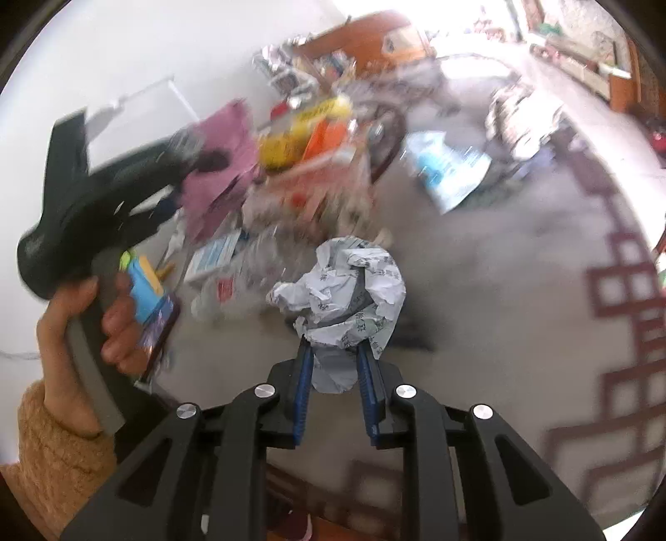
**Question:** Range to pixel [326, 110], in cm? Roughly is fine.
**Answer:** 38 centimeters

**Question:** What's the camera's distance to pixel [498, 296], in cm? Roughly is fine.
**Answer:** 14 centimeters

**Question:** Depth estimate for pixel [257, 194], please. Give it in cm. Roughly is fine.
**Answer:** 28 centimeters

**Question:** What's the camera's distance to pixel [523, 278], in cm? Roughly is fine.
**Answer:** 14 centimeters

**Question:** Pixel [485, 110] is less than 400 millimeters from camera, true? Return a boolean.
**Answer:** True

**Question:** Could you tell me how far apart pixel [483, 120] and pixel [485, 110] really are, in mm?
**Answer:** 32 millimeters

